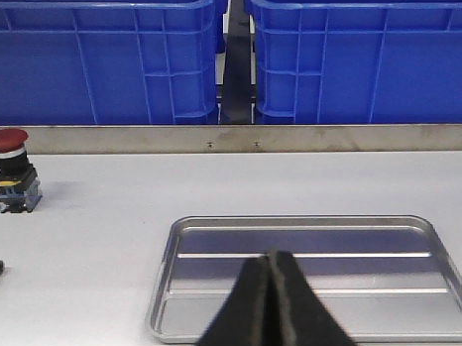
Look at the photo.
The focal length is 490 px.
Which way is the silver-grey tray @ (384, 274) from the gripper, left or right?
For the silver-grey tray @ (384, 274), it's right.
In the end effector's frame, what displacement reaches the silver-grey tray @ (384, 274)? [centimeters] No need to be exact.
The hand-frame displacement from the fingertips to the silver-grey tray @ (384, 274) is 10 centimeters to the right, 16 centimeters down and 24 centimeters forward.
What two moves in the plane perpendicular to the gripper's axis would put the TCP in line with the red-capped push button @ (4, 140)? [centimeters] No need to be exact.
It's 24 centimeters to the left and 7 centimeters down in the gripper's frame.
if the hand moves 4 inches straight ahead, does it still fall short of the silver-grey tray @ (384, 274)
yes
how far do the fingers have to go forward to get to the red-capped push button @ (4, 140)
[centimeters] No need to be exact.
33 centimeters in the pointing direction.
